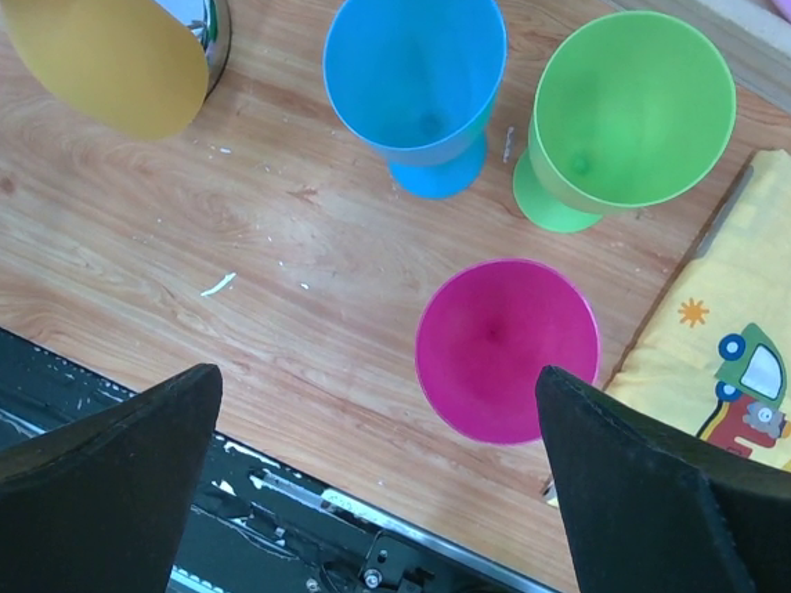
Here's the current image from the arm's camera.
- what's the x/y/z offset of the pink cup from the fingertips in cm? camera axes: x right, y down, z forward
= (7.3, -1.5, 17.6)
